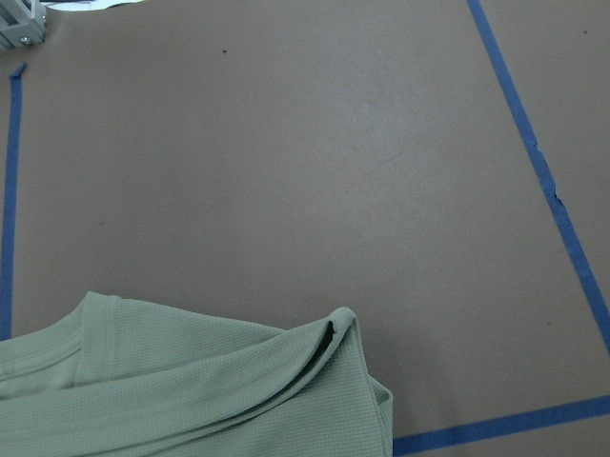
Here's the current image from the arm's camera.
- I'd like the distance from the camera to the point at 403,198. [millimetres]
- roughly 319 millimeters
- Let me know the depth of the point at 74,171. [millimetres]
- roughly 351 millimeters
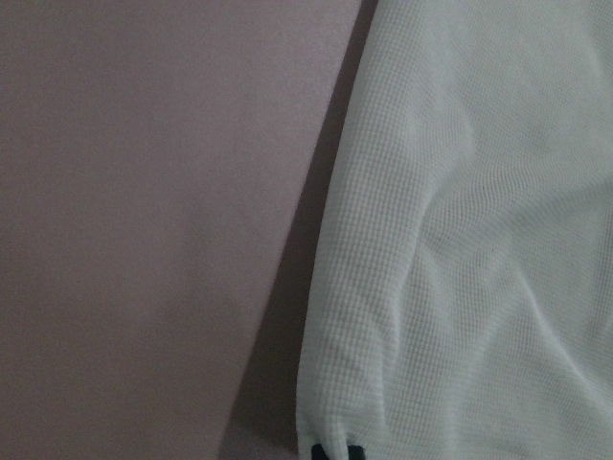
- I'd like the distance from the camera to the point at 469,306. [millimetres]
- roughly 209 millimeters
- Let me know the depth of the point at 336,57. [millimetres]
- roughly 193 millimeters
